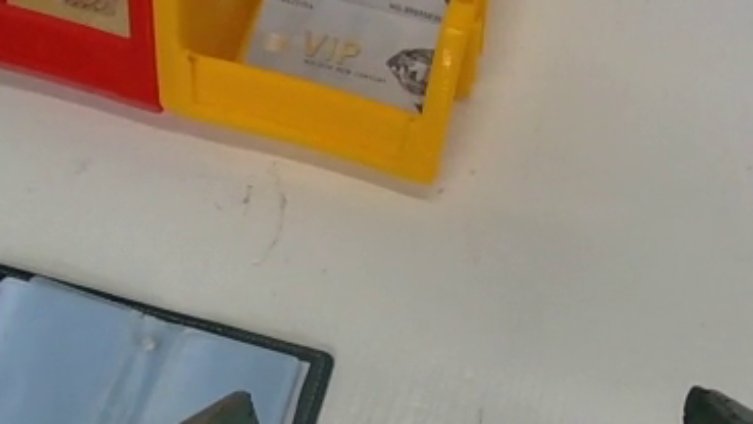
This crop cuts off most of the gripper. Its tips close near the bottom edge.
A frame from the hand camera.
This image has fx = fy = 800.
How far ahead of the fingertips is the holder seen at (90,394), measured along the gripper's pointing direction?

10.4 cm

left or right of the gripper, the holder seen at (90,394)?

left

